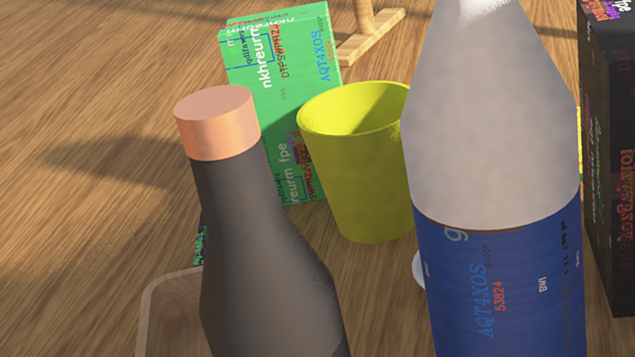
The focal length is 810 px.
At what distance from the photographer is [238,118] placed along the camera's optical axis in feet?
0.973

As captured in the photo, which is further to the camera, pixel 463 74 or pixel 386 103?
pixel 386 103

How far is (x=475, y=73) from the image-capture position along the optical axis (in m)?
0.318

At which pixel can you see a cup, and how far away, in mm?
(361, 159), 563 mm

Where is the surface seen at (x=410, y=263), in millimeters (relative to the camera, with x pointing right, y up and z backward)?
(67, -61, -582)

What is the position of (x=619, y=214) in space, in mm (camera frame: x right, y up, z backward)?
(170, -20, -456)

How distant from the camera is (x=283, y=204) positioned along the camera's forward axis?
0.684m

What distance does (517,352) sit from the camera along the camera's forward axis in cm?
37.1

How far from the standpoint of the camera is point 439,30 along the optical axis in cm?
32.5

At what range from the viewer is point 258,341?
32.4cm

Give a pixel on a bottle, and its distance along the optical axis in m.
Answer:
(252, 241), 0.317 m

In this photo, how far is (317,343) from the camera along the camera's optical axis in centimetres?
33.4

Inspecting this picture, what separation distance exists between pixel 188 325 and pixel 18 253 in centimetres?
22.5

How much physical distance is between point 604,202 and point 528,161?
174 millimetres

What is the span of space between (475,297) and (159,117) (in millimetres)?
609

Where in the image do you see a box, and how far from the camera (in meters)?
[283,83], 0.630 meters

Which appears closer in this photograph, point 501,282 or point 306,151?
point 501,282

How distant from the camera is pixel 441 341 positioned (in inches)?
15.64

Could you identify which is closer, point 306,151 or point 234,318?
point 234,318

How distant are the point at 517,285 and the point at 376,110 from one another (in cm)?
29.9
